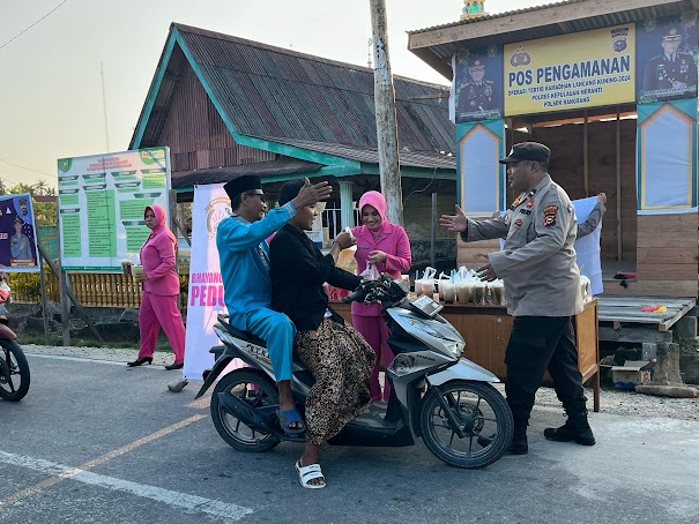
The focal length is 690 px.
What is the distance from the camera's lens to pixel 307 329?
4.33m

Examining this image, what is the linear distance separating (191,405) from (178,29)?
40.7 feet

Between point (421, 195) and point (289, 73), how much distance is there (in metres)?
4.64

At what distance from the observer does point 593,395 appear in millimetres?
5989

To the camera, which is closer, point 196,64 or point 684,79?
point 684,79

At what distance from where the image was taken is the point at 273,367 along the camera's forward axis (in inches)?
167

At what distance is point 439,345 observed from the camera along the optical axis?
4099 millimetres

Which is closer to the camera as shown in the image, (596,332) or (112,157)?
(596,332)

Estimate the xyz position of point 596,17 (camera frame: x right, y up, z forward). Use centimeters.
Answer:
(333, 329, 937)

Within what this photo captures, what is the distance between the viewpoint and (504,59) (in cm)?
1038

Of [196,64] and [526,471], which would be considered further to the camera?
[196,64]

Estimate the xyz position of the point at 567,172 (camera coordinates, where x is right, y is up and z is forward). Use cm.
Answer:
(434, 178, 1380)

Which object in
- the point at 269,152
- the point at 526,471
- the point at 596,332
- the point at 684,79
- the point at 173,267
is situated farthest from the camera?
the point at 269,152

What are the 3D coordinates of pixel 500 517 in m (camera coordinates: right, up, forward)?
(0.77, -1.30, 3.51)

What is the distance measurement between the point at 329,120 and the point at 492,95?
7.36 metres

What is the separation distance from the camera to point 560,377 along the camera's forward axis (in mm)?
4674

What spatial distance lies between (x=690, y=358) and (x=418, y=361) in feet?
17.2

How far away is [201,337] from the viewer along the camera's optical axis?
6.73 meters

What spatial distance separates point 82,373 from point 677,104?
26.6 feet

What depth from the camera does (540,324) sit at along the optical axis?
4412 millimetres

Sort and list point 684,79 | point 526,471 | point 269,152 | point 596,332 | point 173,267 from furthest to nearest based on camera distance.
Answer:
point 269,152
point 684,79
point 173,267
point 596,332
point 526,471

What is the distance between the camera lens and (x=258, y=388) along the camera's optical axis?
15.2ft

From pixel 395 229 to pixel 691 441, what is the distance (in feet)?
8.39
